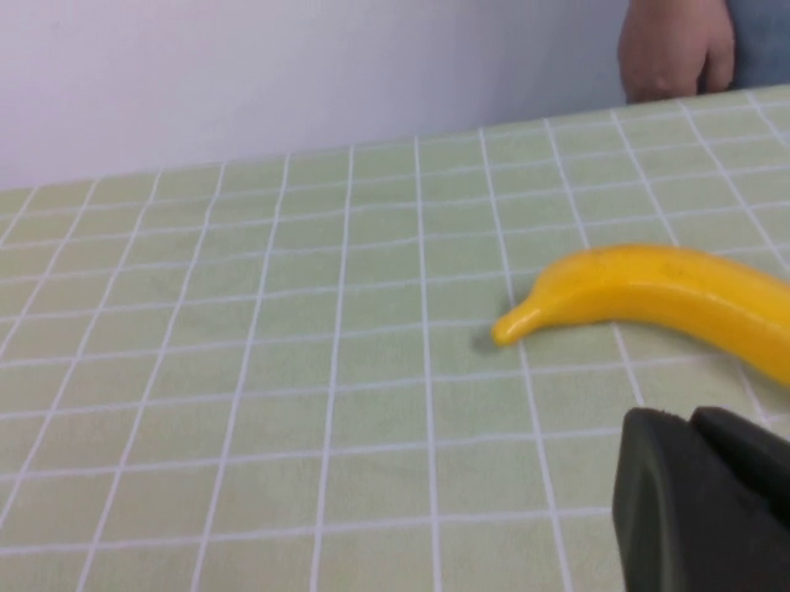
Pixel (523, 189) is 0.0 cm above the tabletop.
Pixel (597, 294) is 2.5 cm above the tabletop.
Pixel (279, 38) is 4.5 cm above the tabletop.
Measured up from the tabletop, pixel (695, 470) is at 19.3 cm.
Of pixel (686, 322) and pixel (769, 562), pixel (686, 322) is lower.
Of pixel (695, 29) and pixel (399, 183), pixel (695, 29) is higher.
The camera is 26.8 cm above the tabletop.
